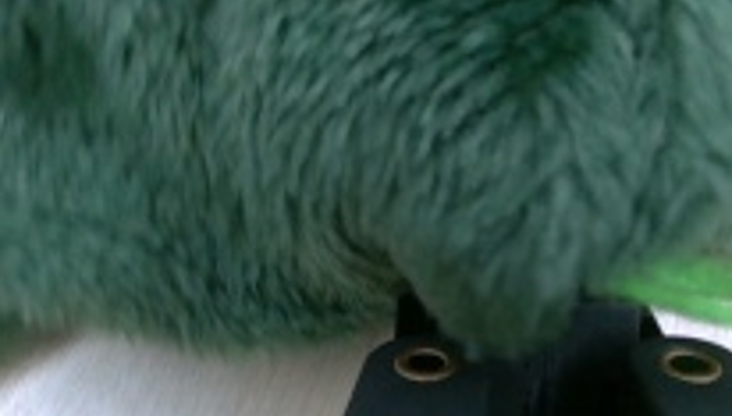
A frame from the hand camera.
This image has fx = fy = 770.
Question: Compute the depth of pixel x=278, y=236 in camera coordinates. Answer in inches.
Answer: 3.1 inches

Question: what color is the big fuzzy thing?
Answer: it's a dark, slightly bluish green.

Question: Does the small bright green tag @ x=694, y=289 fall at a range of less than 6 inches from the camera? (Y/N)
Answer: Y

Question: How far away does pixel x=307, y=328 sit from the point where this was shot, in inches?
Answer: 3.5 inches

Question: If I drew a straight line from pixel x=307, y=328 to the small bright green tag @ x=694, y=289, how long would it be, in inches?
Answer: 1.7 inches

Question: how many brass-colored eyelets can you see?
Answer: there are two of them.

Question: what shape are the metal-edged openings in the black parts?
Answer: round, looking oval here

